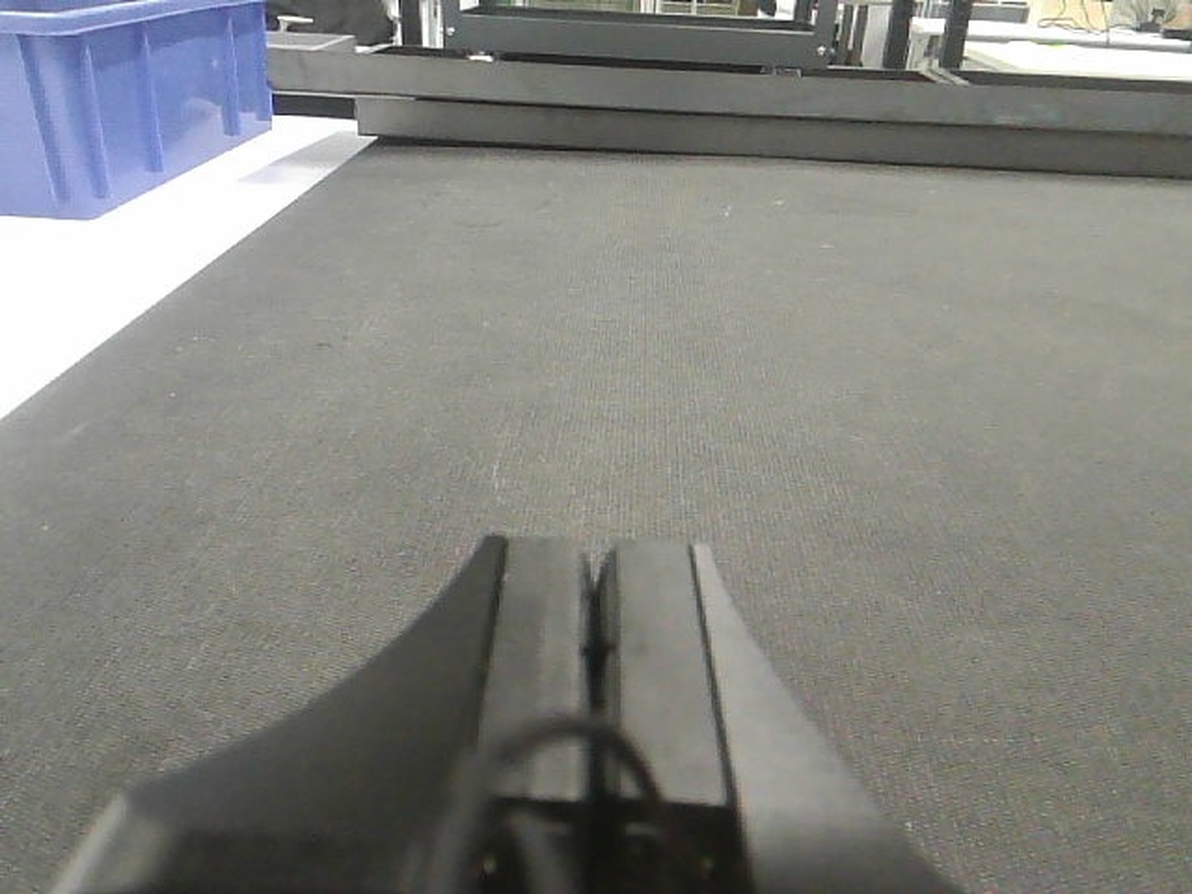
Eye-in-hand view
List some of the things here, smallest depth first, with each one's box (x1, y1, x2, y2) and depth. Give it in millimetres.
- blue plastic bin: [0, 0, 272, 218], 809 mm
- gray metal frame: [270, 50, 1192, 179], 988 mm

